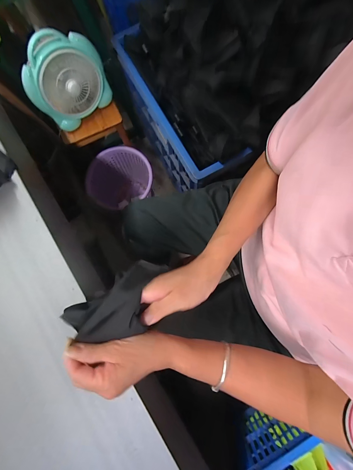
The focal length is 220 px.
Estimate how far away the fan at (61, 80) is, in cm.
68.9
